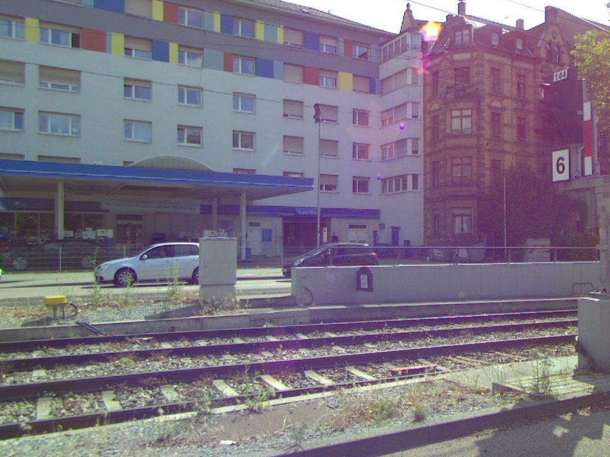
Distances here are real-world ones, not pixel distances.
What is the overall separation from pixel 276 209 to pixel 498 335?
114ft

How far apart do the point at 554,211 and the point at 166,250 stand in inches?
1094

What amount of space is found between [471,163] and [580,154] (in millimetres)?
35491

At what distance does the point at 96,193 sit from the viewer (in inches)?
1502

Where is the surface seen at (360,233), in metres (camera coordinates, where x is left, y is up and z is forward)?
(-4.91, -0.41, 47.23)

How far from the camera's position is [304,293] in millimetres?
12860

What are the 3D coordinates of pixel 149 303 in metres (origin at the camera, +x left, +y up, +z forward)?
(2.99, -1.40, 10.94)

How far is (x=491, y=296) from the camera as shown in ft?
47.1

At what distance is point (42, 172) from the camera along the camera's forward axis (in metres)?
28.4

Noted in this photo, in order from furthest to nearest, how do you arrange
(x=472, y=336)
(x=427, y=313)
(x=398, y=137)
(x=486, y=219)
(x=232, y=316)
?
(x=398, y=137) > (x=486, y=219) > (x=427, y=313) > (x=232, y=316) > (x=472, y=336)

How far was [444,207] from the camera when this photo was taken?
40.7m

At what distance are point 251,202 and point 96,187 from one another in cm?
1123

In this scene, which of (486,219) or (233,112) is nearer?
(486,219)

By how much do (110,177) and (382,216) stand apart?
23.8 meters

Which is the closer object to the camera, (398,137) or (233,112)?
(233,112)

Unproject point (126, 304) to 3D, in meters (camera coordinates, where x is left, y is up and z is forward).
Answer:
(3.50, -1.44, 11.18)

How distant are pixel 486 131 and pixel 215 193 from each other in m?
21.1

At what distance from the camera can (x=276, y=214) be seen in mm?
43877

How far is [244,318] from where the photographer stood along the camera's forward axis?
1140 cm

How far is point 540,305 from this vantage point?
14.1m

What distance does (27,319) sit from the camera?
32.8 ft

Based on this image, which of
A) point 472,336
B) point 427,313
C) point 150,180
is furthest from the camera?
point 150,180

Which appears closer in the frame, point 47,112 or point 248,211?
point 47,112
